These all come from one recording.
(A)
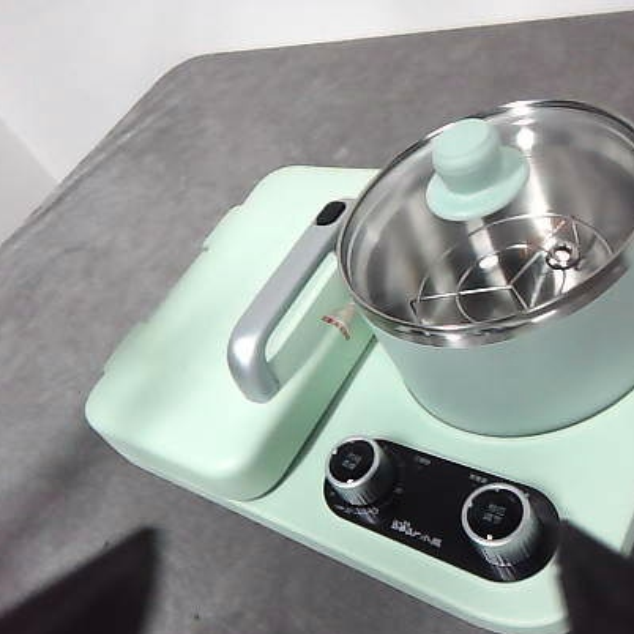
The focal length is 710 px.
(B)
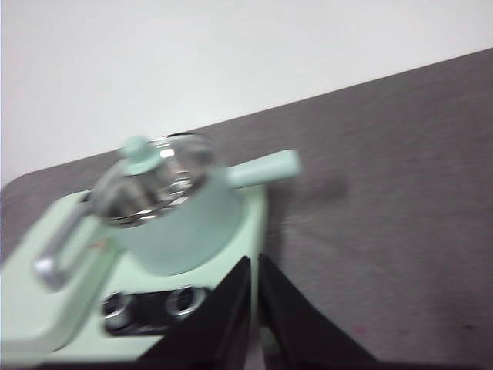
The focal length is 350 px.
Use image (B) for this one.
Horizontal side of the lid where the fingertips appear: right
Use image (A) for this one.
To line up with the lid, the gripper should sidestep right.
